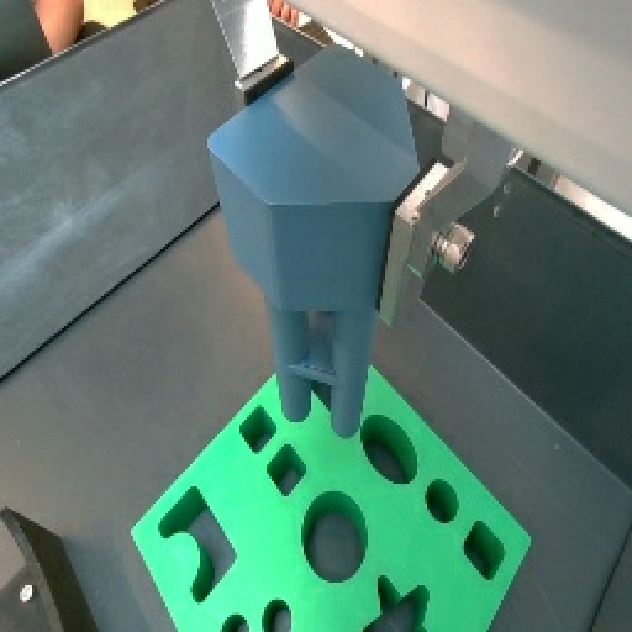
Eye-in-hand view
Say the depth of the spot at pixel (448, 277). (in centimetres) Its depth is about 42.1 cm.
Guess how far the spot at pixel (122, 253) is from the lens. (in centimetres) Looks like 49.1 cm.
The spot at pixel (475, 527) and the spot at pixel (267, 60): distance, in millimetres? ~309 mm
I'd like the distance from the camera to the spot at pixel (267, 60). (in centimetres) Close to 13.7 cm.
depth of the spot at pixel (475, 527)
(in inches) I'd estimate 12.5 in.
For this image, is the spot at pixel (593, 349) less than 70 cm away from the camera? yep
